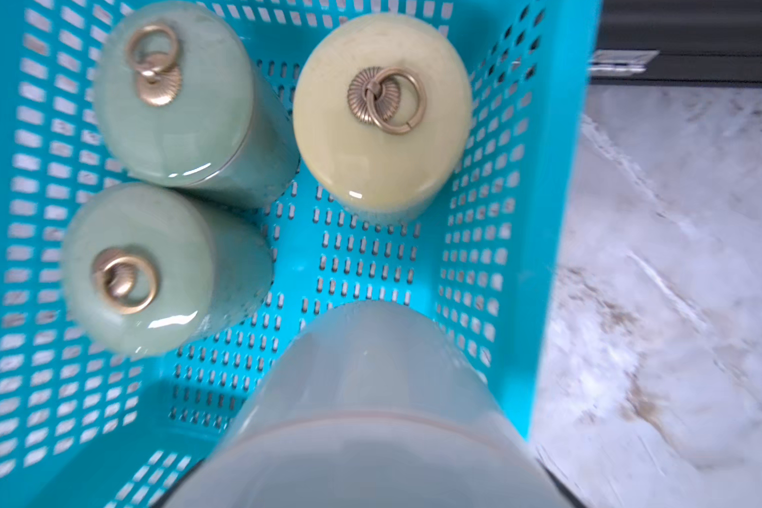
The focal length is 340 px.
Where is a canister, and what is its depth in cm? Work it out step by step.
Pixel: (194, 120)
Edges: (120, 161), (256, 70)
Size in pixels = √((256 − 120)² + (161 − 70)²) = 164 px
True size ≈ 7.5 cm
Depth = focal length × true size ÷ size in pixels = 340 × 7.5 ÷ 164 = 15.5 cm
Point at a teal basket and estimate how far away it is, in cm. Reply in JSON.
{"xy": [71, 428], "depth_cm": 20.3}
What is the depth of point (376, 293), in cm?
23.8
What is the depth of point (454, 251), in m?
0.20
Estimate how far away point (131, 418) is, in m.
0.24
